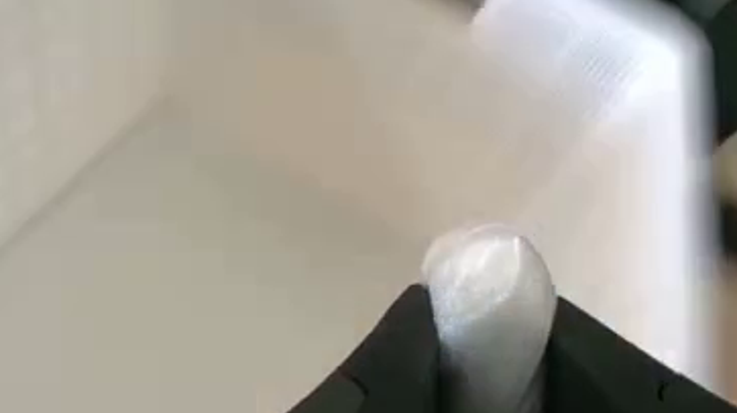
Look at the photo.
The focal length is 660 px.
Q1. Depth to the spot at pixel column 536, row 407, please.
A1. About 8.7 cm

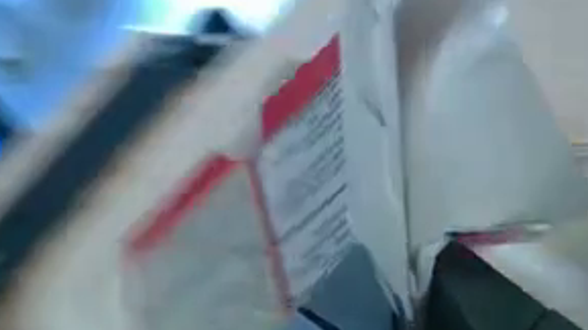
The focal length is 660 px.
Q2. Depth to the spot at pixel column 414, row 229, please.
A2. About 9.6 cm

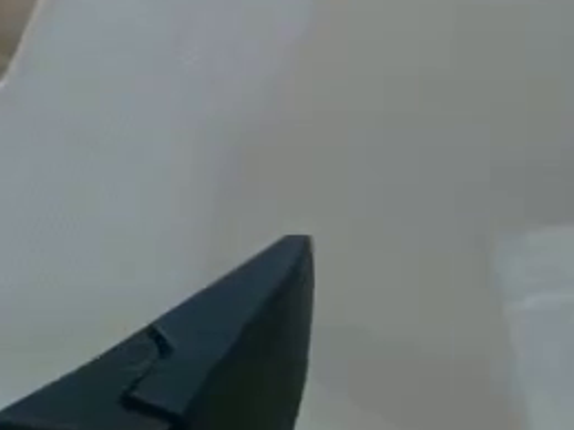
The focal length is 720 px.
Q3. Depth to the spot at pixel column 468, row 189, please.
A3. About 34.9 cm

